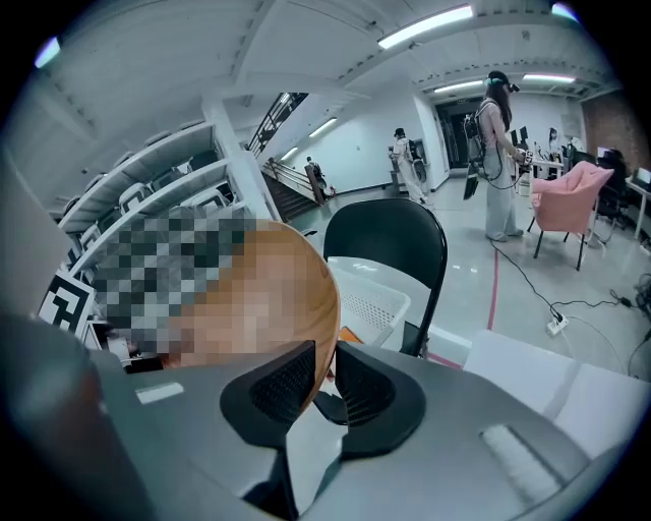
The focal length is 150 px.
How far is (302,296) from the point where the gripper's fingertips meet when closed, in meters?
0.069

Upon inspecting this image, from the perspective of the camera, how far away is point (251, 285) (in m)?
0.197

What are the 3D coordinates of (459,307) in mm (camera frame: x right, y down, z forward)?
(870, 275, 799)

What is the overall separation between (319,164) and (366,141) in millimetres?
2074

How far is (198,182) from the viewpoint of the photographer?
3.682 feet

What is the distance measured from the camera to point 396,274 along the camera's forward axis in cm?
131.1

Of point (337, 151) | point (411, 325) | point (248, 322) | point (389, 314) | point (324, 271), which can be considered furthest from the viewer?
point (337, 151)

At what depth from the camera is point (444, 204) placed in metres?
2.256

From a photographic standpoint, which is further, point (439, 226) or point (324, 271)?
point (439, 226)

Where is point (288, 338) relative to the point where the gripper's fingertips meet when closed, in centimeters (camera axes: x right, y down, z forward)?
(-3.5, 2.8, 5.4)

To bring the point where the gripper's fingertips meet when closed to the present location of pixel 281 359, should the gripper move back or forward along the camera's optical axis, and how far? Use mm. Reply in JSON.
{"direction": "back", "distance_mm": 29}

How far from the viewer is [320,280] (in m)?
0.156

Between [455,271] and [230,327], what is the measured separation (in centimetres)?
148.0

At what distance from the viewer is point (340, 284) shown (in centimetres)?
53.7

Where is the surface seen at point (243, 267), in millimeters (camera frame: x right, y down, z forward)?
(-115, 2, 201)

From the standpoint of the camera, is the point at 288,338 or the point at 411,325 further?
the point at 411,325

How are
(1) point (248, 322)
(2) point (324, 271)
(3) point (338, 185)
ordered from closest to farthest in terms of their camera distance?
(2) point (324, 271)
(1) point (248, 322)
(3) point (338, 185)

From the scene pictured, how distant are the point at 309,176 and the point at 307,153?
2005mm

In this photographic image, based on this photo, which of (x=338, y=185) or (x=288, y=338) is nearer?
(x=288, y=338)

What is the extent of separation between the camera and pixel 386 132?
298.4cm

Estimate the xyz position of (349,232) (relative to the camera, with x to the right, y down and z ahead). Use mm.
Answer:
(81, -114, 519)

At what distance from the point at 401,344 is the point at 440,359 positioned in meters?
0.504

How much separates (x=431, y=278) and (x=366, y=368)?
31.9 centimetres

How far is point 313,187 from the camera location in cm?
421.9

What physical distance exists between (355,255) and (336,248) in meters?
0.092

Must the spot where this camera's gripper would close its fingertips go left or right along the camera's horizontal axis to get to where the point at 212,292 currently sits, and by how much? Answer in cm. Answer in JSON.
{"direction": "left", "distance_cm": 15.4}

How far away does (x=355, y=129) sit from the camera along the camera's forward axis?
3450 mm
